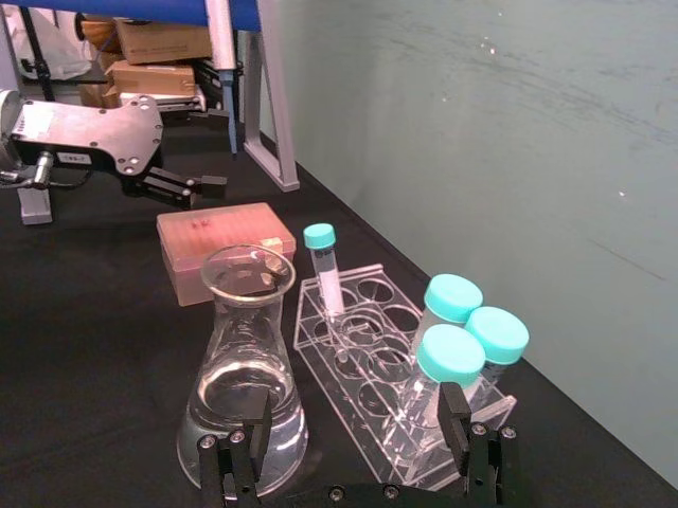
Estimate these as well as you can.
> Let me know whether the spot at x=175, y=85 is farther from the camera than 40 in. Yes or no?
yes
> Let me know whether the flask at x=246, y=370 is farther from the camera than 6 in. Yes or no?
yes
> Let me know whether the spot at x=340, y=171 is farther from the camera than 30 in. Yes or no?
yes
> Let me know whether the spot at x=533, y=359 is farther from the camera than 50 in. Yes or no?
no
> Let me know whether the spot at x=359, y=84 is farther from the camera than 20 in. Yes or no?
yes
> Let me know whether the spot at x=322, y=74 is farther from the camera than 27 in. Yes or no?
yes
